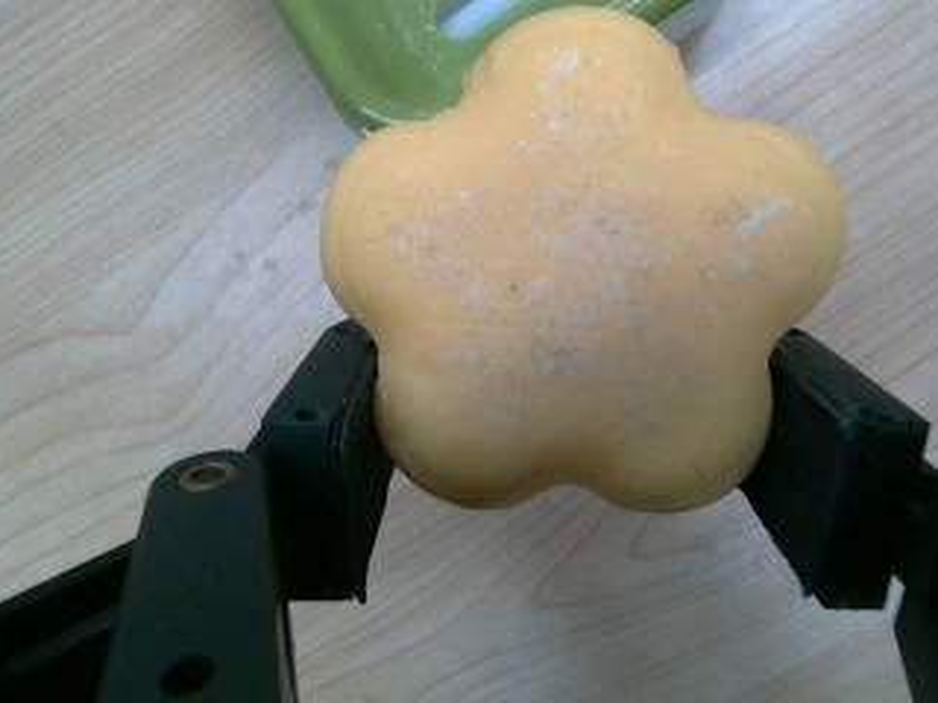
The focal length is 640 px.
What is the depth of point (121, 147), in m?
0.16
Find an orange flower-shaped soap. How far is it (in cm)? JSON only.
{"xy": [584, 232], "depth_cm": 7.4}
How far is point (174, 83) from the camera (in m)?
0.16
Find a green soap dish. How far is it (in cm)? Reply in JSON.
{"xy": [388, 51], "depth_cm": 14.1}
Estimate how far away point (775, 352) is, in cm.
8.6
